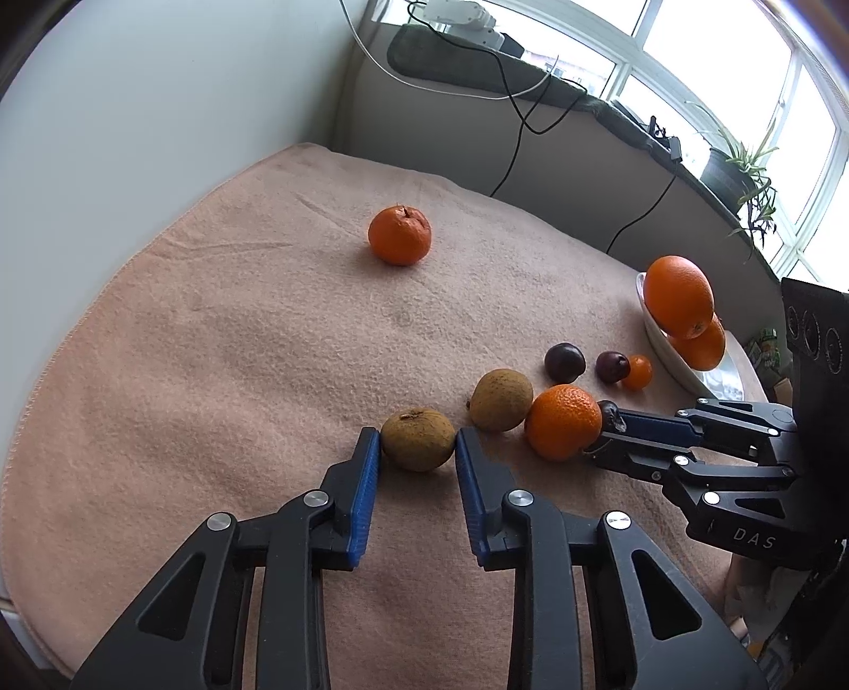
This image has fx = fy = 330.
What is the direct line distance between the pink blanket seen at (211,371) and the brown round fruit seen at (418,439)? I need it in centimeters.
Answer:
9.2 cm
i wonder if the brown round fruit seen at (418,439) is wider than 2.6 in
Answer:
no
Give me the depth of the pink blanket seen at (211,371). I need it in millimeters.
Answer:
120 mm
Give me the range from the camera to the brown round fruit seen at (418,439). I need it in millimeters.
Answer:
112 mm
